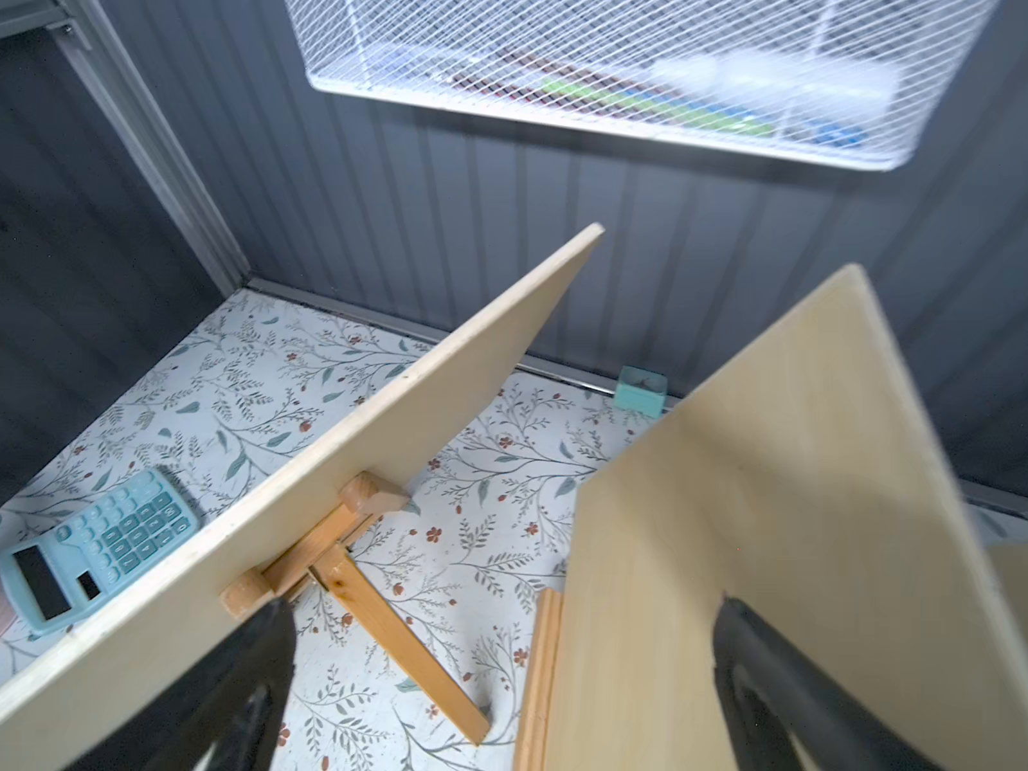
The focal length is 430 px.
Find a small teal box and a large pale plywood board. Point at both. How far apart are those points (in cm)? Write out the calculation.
Small teal box: at (639, 387), depth ~ 54.3 cm
Large pale plywood board: at (125, 654), depth ~ 15.6 cm
Offset across the image ~ 31.2 cm
Depth offset = 54.3 - 15.6 = 38.7 cm
Distance = sqrt(offset across the image**2 + depth offset**2) = sqrt(31.2**2 + 38.7**2) = 49.7 cm
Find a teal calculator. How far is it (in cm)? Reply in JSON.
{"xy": [64, 571], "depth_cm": 44.2}
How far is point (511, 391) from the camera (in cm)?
58.5
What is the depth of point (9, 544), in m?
0.489
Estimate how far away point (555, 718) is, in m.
0.321
